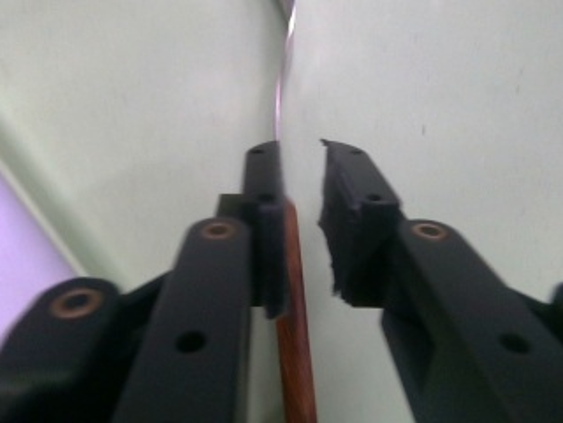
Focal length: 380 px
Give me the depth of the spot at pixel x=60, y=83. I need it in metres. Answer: 0.128
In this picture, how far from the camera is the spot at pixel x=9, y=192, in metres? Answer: 0.124
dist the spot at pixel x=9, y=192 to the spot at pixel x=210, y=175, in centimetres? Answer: 6.6
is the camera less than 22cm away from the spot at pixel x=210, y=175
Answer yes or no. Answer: yes
